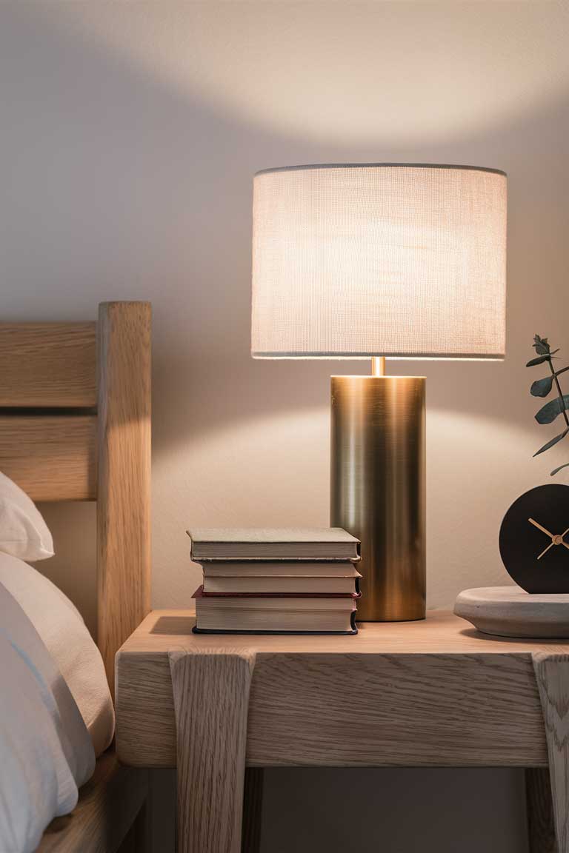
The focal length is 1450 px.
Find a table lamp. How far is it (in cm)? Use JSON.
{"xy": [381, 309], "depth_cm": 165.0}
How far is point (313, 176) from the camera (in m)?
1.65
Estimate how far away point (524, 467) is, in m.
1.99
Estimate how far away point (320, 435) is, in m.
2.00
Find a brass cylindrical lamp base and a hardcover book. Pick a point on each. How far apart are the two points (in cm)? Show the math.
Brass cylindrical lamp base: at (381, 489), depth ≈ 173.1 cm
Hardcover book: at (273, 544), depth ≈ 163.4 cm
Gap in the image plane ≈ 14.1 cm
Depth gap = 173.1 - 163.4 = 9.7 cm
Straight-line distance = sqrt(gap in the image plane^2 + depth gap^2) = sqrt(14.1^2 + 9.7^2) = 17.1 cm
